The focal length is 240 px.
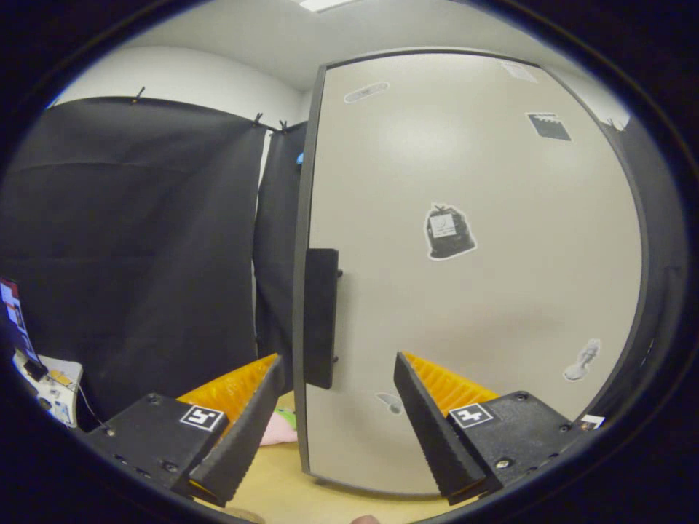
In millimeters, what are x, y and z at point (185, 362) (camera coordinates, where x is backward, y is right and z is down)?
(-671, -644, 453)

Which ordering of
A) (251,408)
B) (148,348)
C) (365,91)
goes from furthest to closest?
1. (148,348)
2. (365,91)
3. (251,408)

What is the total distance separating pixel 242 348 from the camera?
886 mm

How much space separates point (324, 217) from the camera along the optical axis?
0.279 metres

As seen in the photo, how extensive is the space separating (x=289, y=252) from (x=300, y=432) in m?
0.727

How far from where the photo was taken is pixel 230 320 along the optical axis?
33.55 inches

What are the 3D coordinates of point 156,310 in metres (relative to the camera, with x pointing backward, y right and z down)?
(-0.660, -0.747, 0.211)

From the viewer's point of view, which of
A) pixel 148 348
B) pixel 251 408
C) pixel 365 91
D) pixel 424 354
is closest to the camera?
pixel 251 408

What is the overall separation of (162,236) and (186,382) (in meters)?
0.687

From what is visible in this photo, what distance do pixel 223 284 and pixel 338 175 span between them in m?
0.779

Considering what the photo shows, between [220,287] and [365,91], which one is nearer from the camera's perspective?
[365,91]

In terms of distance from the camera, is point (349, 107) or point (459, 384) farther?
point (349, 107)

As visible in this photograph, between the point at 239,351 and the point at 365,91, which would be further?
the point at 239,351

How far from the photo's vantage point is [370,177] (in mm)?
248

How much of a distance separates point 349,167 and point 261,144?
96.1cm

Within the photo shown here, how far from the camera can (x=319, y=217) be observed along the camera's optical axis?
0.283m

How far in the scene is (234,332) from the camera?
2.827ft

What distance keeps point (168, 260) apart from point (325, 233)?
0.763 metres

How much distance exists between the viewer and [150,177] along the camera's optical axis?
648 millimetres

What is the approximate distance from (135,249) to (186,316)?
40.2 centimetres

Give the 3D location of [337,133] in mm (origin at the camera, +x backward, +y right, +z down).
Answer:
(-280, -14, -204)

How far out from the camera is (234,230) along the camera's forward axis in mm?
868

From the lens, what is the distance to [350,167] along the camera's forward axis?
0.866 ft
